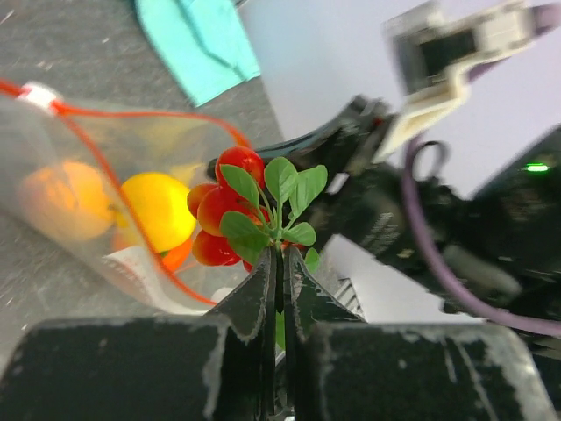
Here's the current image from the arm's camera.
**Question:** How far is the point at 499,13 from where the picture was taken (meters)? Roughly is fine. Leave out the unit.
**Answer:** 0.14

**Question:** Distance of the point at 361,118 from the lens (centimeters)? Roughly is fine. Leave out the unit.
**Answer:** 19

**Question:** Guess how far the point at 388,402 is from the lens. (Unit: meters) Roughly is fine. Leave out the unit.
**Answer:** 0.03

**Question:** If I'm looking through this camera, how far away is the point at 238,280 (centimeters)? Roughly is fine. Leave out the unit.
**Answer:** 55

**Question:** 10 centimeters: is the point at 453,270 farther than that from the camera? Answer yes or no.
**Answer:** yes

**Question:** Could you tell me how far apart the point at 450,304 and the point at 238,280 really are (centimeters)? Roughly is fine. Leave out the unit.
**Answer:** 38

